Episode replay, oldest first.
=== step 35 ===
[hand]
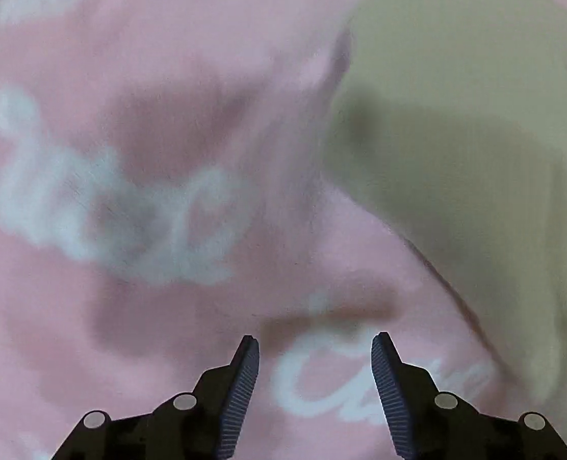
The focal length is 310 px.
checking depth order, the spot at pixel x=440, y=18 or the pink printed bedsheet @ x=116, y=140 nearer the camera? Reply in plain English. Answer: That's the pink printed bedsheet @ x=116, y=140.
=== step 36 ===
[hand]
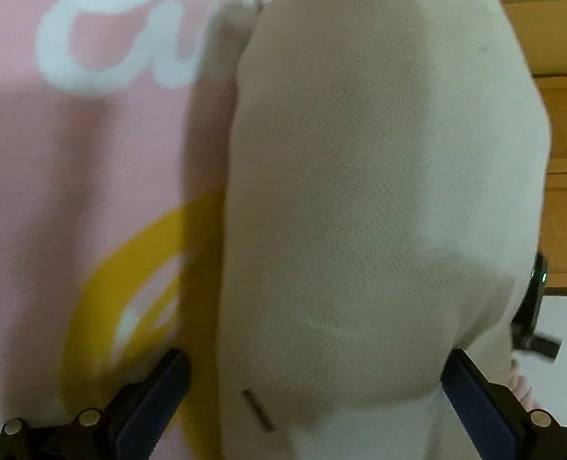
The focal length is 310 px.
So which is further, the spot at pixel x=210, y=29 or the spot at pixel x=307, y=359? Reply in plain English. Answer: I think the spot at pixel x=210, y=29.
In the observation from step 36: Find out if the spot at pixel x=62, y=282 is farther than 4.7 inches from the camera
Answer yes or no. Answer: no
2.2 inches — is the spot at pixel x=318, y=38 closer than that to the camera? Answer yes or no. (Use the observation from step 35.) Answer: no
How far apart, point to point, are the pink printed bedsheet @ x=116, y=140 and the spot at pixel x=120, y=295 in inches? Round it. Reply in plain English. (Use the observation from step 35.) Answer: I'd say 3 inches.
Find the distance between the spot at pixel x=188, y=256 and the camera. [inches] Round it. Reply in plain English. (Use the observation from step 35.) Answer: I'd say 5 inches.
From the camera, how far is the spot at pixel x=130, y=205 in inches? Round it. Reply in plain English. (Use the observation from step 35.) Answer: Depth: 5 inches.
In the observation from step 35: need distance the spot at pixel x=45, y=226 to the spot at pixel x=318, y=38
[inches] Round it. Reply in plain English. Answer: I'd say 6 inches.
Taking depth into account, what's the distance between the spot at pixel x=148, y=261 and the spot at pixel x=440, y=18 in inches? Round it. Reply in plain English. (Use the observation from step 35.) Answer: 9 inches
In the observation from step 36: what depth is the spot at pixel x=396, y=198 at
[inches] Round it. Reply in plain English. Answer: I'd estimate 3 inches.
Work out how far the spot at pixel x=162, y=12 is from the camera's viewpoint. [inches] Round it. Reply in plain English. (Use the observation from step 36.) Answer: Looks like 4 inches.
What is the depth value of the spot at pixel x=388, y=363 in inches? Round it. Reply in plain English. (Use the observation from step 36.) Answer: Its depth is about 3 inches.
